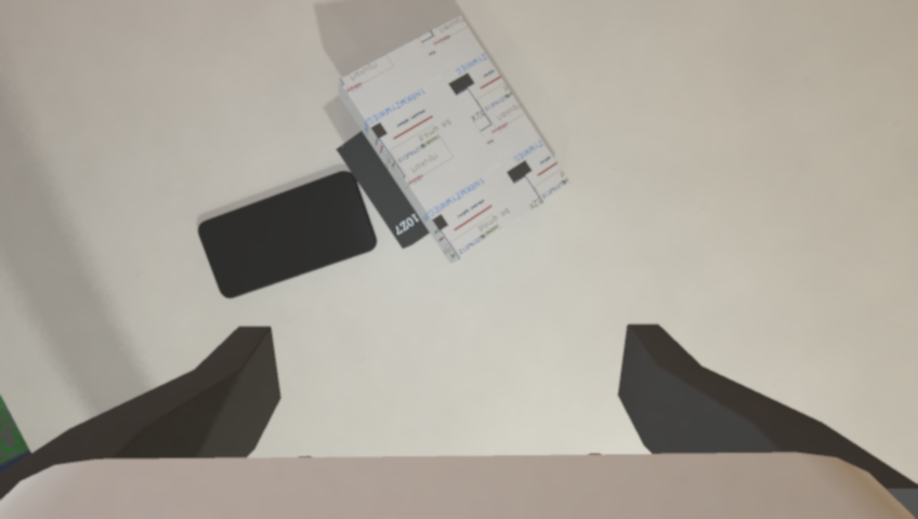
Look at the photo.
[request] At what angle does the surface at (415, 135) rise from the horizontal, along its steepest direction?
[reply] 23°.
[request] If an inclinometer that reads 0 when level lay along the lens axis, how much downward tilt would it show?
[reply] 82°.
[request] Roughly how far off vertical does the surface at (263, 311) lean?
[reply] 90°.
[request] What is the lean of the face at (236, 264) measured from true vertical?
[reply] 90°.
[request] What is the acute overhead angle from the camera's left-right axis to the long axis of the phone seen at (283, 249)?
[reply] 19°.
